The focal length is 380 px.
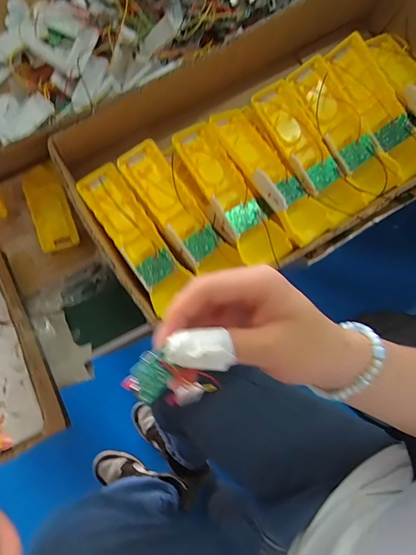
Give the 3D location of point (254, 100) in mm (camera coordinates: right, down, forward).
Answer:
(49, -189, 423)

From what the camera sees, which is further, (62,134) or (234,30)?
(234,30)

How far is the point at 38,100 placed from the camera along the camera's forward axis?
14.79 inches

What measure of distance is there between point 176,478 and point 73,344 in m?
0.680

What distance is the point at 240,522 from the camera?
19.29 inches

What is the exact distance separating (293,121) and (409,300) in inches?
49.08

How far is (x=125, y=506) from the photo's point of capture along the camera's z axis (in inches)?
22.61

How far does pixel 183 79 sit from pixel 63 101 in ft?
0.411

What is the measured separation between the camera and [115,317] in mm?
432

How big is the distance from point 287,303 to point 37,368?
0.243m

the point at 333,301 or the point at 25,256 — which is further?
the point at 333,301

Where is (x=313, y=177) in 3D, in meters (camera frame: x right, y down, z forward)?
(0.107, -0.100, 0.395)

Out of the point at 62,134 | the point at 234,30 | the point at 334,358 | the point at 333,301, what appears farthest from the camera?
the point at 333,301

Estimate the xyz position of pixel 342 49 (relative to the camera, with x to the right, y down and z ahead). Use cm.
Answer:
(14.8, -24.9, 43.8)

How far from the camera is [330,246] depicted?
0.406m

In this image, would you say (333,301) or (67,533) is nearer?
(67,533)

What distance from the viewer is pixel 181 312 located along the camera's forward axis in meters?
0.220

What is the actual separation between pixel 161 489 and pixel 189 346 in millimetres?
788

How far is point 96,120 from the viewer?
0.365 meters

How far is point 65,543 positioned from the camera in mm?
478

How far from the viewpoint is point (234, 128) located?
409 millimetres

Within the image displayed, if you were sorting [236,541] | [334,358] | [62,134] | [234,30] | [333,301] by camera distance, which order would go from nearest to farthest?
1. [334,358]
2. [62,134]
3. [234,30]
4. [236,541]
5. [333,301]

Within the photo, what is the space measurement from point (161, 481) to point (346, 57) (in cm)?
88.9
